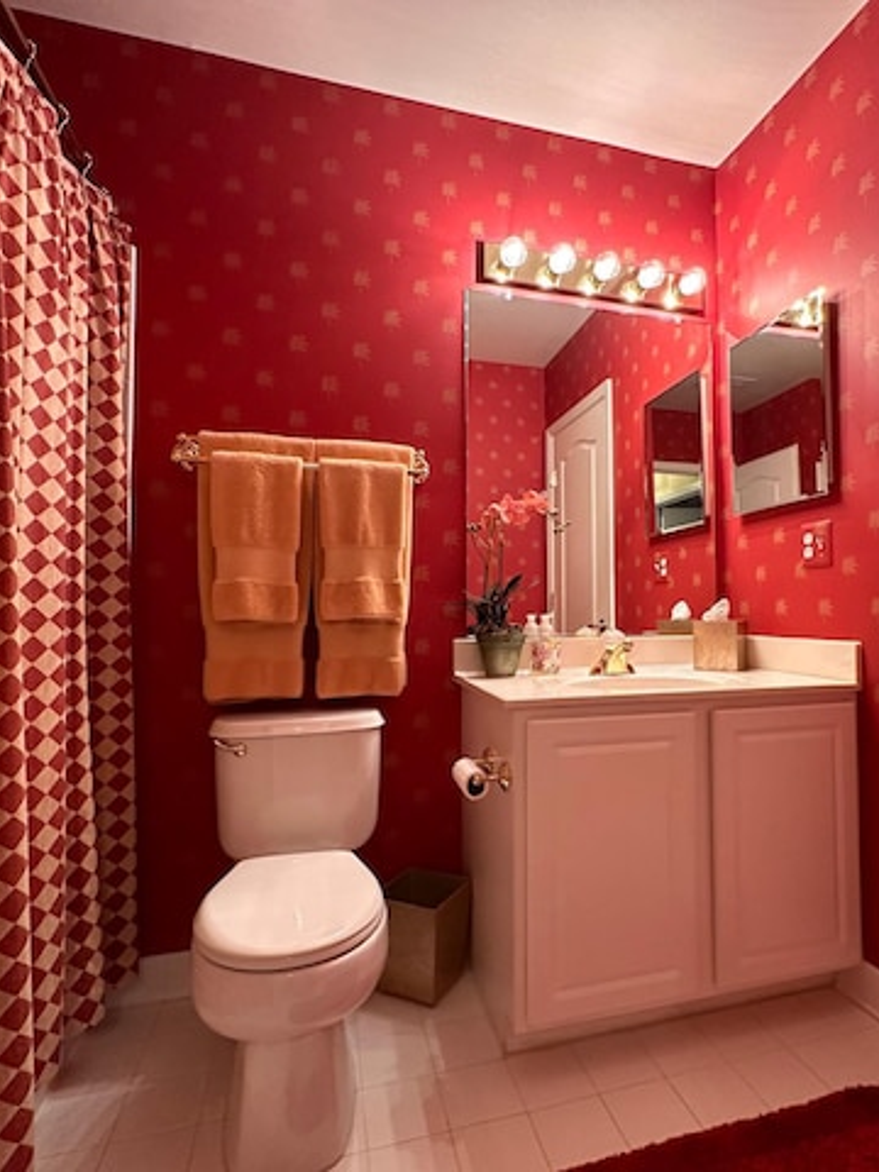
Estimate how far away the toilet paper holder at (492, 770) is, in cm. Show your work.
Endpoints: (486, 747), (508, 791)
Physical size ≈ 10.8 cm
Apparent size = sqrt((508 - 486)^2 + (791 - 747)^2) = 49 px
Focal length ≈ 610 px
Distance from the camera = focal length * physical size / apparent size = 610 * 10.8 / 49 = 134.4 cm
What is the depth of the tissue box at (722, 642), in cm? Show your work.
Endpoints: (692, 645), (745, 645)
Physical size ≈ 15.6 cm
Apparent size = 745 - 692 = 53 px
Distance from the camera = focal length * physical size / apparent size = 610 * 15.6 / 53 = 179.5 cm
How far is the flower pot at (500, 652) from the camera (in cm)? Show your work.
Endpoints: (500, 630), (500, 678)
Physical size ≈ 13.1 cm
Apparent size = 678 - 630 = 48 px
Distance from the camera = focal length * physical size / apparent size = 610 * 13.1 / 48 = 166.5 cm
